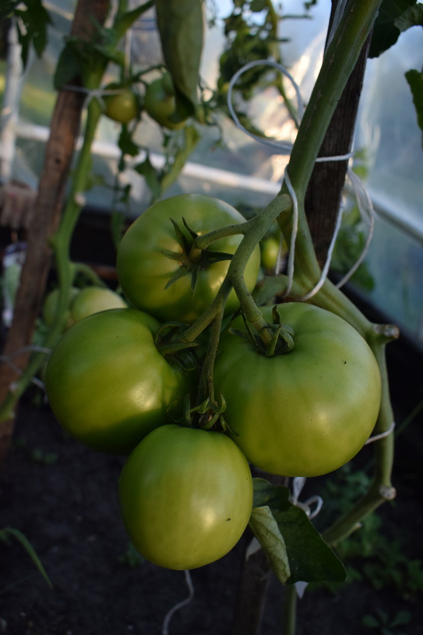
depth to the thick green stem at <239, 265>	31.8 centimetres
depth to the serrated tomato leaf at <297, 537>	37.7 centimetres
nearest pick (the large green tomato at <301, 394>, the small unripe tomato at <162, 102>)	the large green tomato
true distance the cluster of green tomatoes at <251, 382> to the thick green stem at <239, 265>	5.7 centimetres
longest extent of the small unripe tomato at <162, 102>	5.4 centimetres
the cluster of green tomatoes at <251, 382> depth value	33.3 centimetres
